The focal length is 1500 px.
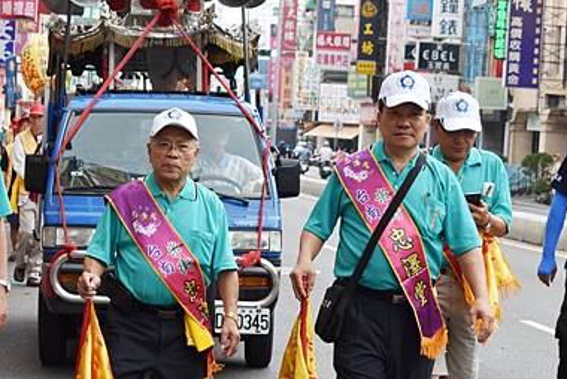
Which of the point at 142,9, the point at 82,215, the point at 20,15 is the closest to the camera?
the point at 82,215

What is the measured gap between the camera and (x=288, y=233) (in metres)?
26.4

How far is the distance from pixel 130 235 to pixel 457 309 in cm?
191

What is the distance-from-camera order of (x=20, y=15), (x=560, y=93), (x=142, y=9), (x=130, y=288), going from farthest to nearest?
(x=560, y=93) > (x=20, y=15) > (x=142, y=9) > (x=130, y=288)

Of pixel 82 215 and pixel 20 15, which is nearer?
pixel 82 215

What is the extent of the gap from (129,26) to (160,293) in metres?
7.03

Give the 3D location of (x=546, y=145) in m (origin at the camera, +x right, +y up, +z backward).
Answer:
(10.45, 1.75, -59.78)

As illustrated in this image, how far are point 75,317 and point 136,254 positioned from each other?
4432mm

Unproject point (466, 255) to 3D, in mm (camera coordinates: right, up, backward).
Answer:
(748, -272, -6154)

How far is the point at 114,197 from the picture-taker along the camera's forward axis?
5.87 meters

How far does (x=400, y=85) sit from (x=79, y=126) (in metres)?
4.66

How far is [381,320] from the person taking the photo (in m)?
6.02

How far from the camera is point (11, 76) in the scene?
140ft

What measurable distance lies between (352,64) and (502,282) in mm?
68171

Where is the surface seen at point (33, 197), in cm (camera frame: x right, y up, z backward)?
(-246, -8, -1465)

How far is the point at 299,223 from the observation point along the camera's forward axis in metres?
29.5

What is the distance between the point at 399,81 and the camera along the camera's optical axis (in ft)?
20.0

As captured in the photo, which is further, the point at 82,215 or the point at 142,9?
the point at 142,9

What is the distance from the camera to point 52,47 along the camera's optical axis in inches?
495

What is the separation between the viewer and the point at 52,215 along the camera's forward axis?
32.1 ft

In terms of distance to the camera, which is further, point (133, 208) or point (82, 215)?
point (82, 215)

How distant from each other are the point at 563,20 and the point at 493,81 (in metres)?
6.34

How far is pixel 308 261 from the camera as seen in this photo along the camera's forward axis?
6.12m
